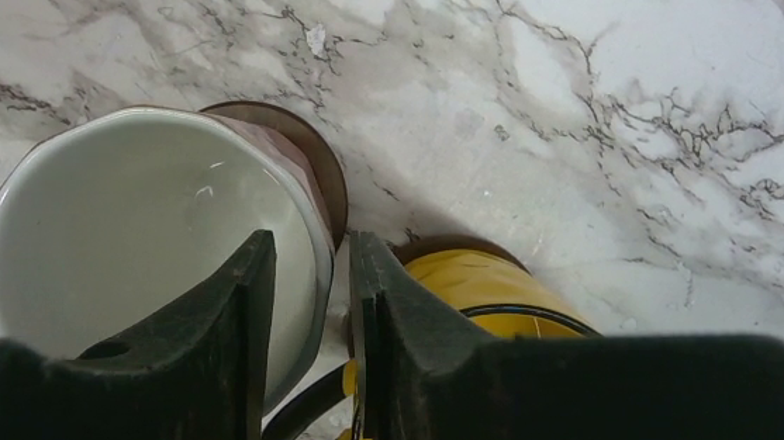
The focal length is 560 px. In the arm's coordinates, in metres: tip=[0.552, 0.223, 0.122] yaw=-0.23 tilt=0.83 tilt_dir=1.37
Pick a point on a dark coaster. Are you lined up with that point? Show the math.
Dark coaster: pixel (308, 148)
Where the gripper would land if it went straight down: (323, 202)
Error right in the picture ≈ -0.007 m
Error up in the picture ≈ 0.024 m
Picture right, in the arm's axes = (cos(yaw), sin(yaw)) = (cos(-0.23), sin(-0.23)) = (0.974, -0.228)
Picture up, in the arm's axes = (-sin(yaw), cos(yaw)) = (0.228, 0.974)
Move = error right × picture right + error up × picture up = -0.007 × (0.974, -0.228) + 0.024 × (0.228, 0.974) = (-0.001, 0.025) m
Target = tip + move = (0.552, 0.223) + (-0.001, 0.025) = (0.551, 0.248) m
Distance to move = √((-0.001)² + 0.025²) = 0.025 m
Lined up (within 0.02 m)? 0.025 ≥ 0.02, so no
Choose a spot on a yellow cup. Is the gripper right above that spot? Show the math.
Yellow cup: pixel (476, 295)
Where the gripper would land if it went straight down: (323, 202)
Error right in the picture ≈ 0.047 m
Error up in the picture ≈ -0.019 m
Picture right, in the arm's axes = (cos(yaw), sin(yaw)) = (cos(-0.23), sin(-0.23)) = (0.974, -0.228)
Picture up, in the arm's axes = (-sin(yaw), cos(yaw)) = (0.228, 0.974)
Move = error right × picture right + error up × picture up = 0.047 × (0.974, -0.228) + (-0.019) × (0.228, 0.974) = (0.041, -0.029) m
Target = tip + move = (0.552, 0.223) + (0.041, -0.029) = (0.593, 0.194) m
Distance to move = √(0.041² + (-0.029)²) = 0.050 m
Lined up (within 0.02 m)? 0.050 ≥ 0.02, so no
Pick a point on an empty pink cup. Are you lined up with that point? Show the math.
Empty pink cup: pixel (154, 211)
Where the gripper would land if it went straight down: (323, 202)
Error right in the picture ≈ -0.055 m
Error up in the picture ≈ 0.003 m
Picture right, in the arm's axes = (cos(yaw), sin(yaw)) = (cos(-0.23), sin(-0.23)) = (0.974, -0.228)
Picture up, in the arm's axes = (-sin(yaw), cos(yaw)) = (0.228, 0.974)
Move = error right × picture right + error up × picture up = -0.055 × (0.974, -0.228) + 0.003 × (0.228, 0.974) = (-0.053, 0.015) m
Target = tip + move = (0.552, 0.223) + (-0.053, 0.015) = (0.499, 0.238) m
Distance to move = √((-0.053)² + 0.015²) = 0.055 m
Lined up (within 0.02 m)? 0.055 ≥ 0.02, so no
